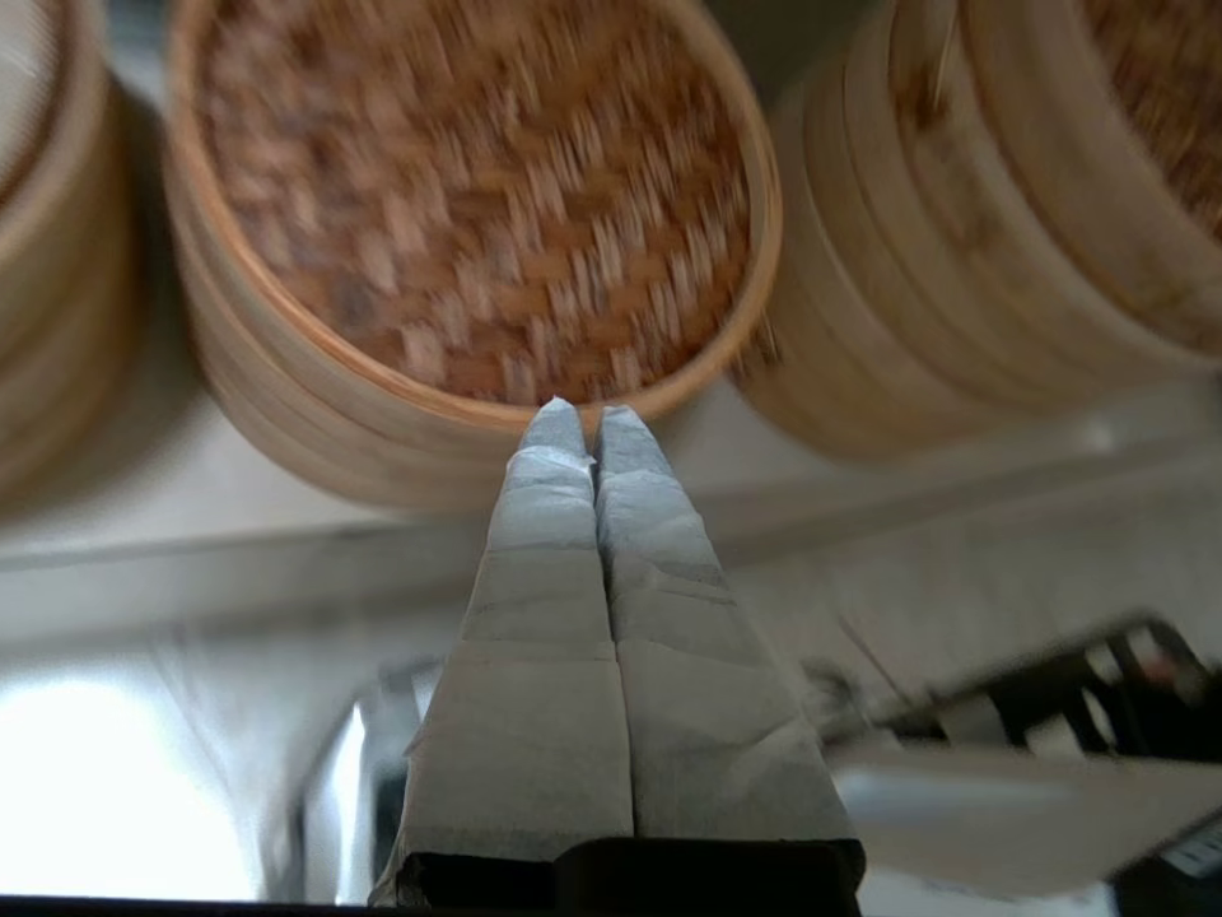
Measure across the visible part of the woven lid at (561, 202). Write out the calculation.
Actual size ≈ 23.5 cm
Opposite edges: (225, 202), (751, 202)
Apparent size = 751 − 225 = 526 px
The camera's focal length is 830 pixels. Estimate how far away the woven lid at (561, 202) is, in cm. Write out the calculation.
Distance = focal length × actual size / apparent size = 830 × 23.5 / 526 = 37.1 cm
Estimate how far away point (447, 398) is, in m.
0.32
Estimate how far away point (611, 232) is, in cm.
36.0
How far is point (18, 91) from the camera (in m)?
0.26
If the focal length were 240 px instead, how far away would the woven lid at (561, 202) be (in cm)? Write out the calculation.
Distance = focal length × actual size / apparent size = 240 × 23.5 / 526 = 10.7 cm
